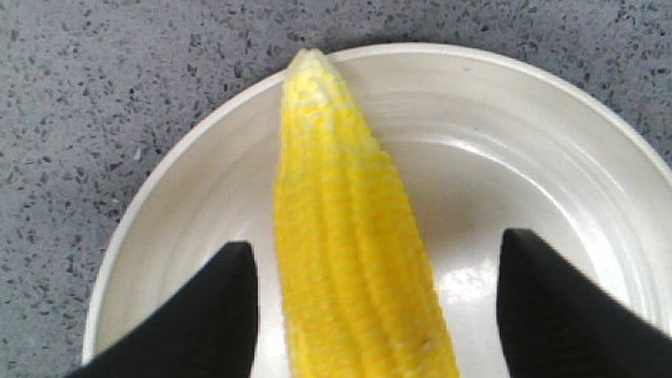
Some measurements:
To reach the cob, does the plate at (497, 146) need to go left or right, judging by the image? Answer in JSON.
Answer:
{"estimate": "left"}
For reaching the plate at (497, 146), does the cob go up or down in the picture? Answer in JSON.
Answer:
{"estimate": "up"}
